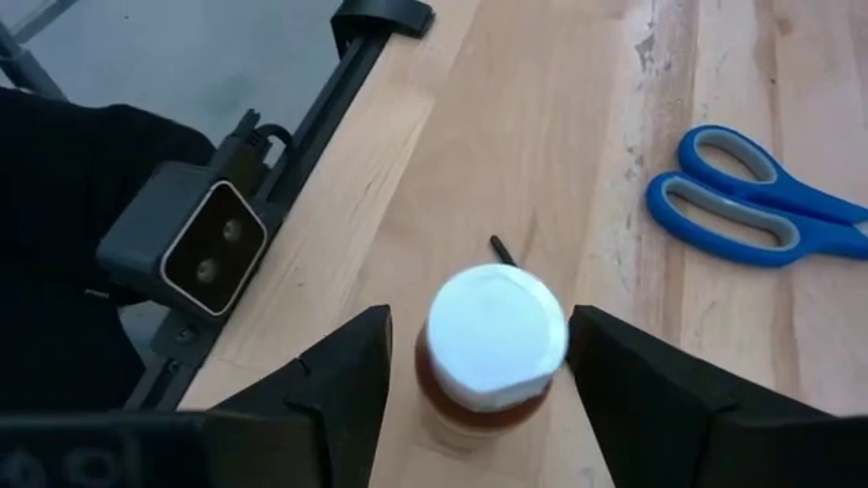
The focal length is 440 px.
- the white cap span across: 2.6 cm.
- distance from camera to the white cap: 8.1 cm.
